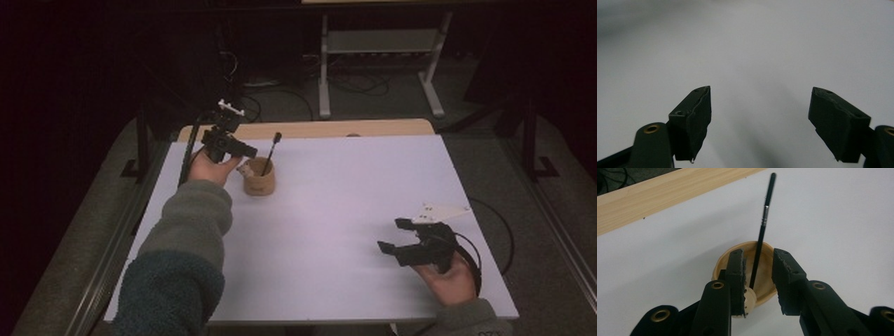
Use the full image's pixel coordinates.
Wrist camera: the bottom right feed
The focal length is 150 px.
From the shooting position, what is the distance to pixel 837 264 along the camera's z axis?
26.0 cm

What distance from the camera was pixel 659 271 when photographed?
8.82 inches

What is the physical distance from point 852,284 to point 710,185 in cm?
32.0

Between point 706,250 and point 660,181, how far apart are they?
0.622ft

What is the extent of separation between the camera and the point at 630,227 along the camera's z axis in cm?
24.3

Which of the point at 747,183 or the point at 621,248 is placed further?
the point at 747,183

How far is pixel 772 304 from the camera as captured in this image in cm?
22.5

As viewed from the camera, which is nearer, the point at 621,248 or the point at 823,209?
the point at 621,248

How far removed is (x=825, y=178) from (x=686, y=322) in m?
0.38

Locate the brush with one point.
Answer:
[765,217]

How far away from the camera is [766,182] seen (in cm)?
30.5

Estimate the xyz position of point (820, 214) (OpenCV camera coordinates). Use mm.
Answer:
(148, -74, 293)

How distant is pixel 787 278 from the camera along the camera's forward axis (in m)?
0.08

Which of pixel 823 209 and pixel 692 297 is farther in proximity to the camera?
pixel 823 209

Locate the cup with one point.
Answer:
(720, 268)

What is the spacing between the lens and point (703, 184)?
31.3 centimetres

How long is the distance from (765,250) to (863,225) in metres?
0.24

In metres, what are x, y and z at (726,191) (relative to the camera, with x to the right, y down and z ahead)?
(-0.034, -0.114, 0.287)

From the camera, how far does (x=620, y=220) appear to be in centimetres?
26.9
